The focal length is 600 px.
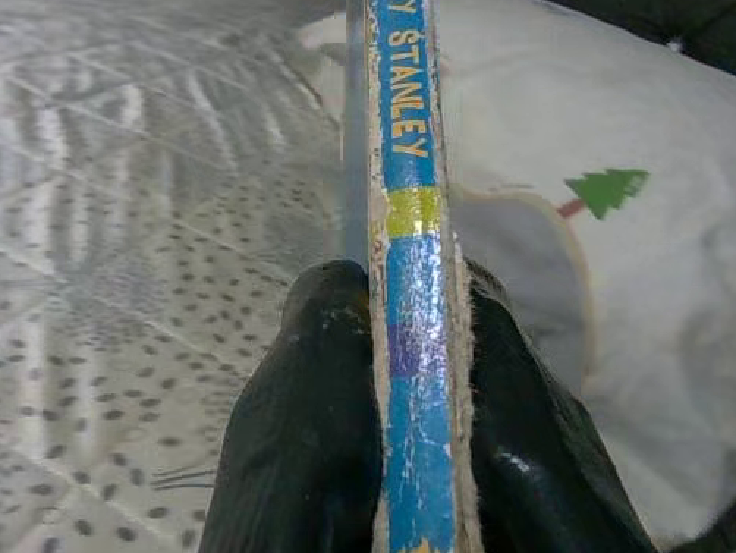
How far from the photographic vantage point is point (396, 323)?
6.4 centimetres

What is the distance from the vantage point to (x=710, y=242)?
0.35m

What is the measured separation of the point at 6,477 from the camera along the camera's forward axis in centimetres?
25.8

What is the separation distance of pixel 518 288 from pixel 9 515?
1.028 feet

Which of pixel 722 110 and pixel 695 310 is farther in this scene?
pixel 722 110

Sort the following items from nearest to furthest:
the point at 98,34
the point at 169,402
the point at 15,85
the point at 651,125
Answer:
the point at 169,402 → the point at 651,125 → the point at 15,85 → the point at 98,34

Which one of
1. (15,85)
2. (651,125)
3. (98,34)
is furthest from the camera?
(98,34)

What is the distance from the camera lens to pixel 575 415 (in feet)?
0.21

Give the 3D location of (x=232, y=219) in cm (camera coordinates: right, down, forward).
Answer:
(-10.6, -4.5, 46.1)

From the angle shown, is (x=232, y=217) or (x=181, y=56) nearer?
(x=232, y=217)

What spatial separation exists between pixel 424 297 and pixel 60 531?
24.9cm

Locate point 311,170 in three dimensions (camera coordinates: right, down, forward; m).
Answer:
(-0.054, -0.101, 0.565)

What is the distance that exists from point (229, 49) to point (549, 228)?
54.7 cm

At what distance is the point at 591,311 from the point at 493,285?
0.991 ft

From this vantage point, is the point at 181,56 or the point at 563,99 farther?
the point at 181,56

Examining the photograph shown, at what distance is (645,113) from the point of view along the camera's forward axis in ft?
1.39

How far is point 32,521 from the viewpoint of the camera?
247mm

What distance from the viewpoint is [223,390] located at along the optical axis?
32.7 centimetres

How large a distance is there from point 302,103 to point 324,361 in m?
0.66

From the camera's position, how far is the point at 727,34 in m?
0.58

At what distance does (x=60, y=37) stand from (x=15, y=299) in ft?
1.48

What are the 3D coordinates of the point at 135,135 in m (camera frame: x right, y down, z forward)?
(-0.210, -0.127, 0.526)

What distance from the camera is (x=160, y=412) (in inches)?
12.01
